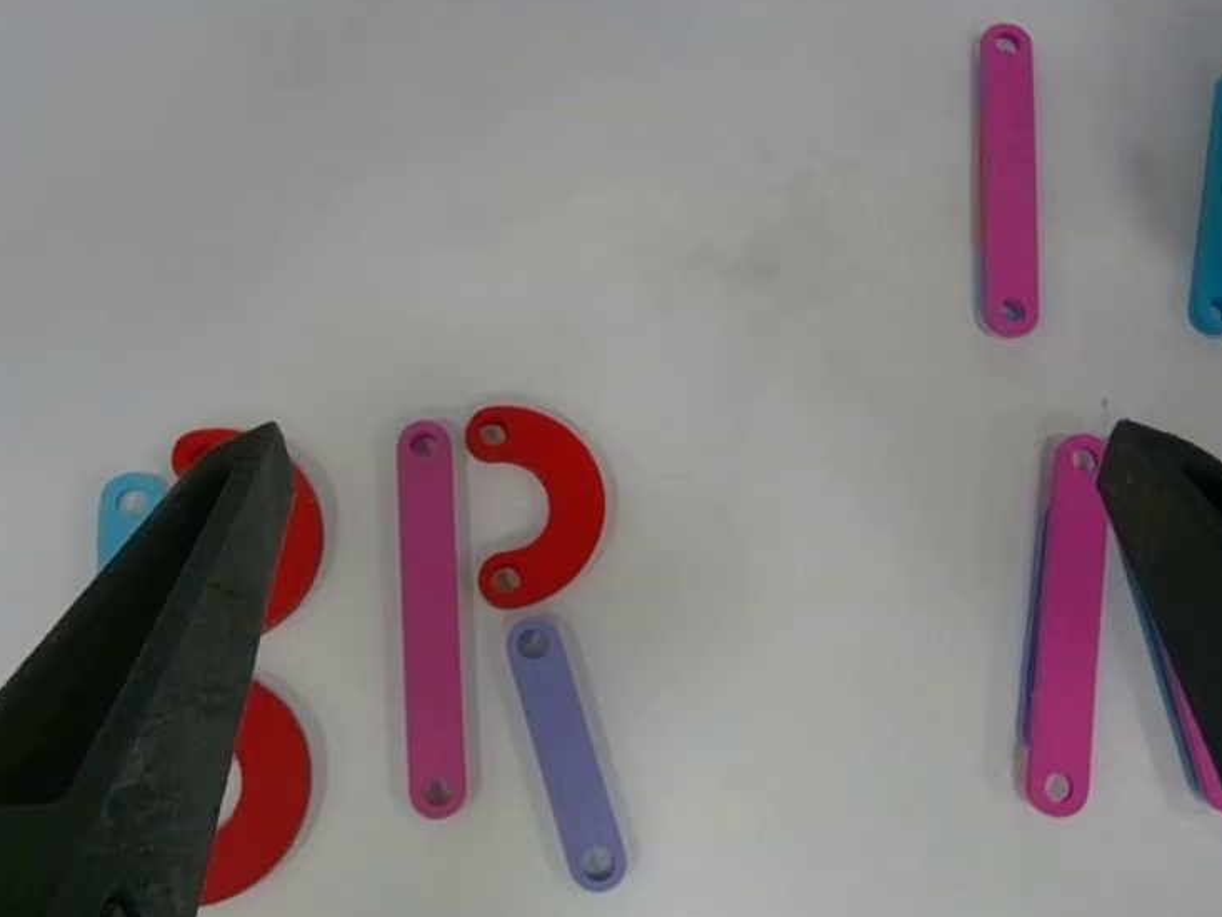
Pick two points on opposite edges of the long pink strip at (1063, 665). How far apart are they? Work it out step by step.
True size ~ 12.9 cm
Endpoints: (1052, 814), (1081, 436)
Apparent size = sqrt((1081 - 1052)**2 + (814 - 436)**2) = 379 px
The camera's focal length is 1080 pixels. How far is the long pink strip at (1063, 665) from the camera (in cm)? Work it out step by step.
Distance = focal length * true size / apparent size = 1080 * 12.9 / 379 = 36.8 cm
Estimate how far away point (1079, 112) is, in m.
0.427
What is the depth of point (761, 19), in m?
0.427
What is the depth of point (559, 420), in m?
0.375
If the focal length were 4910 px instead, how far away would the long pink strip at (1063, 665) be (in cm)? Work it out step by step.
Distance = focal length * true size / apparent size = 4910 * 12.9 / 379 = 167.1 cm
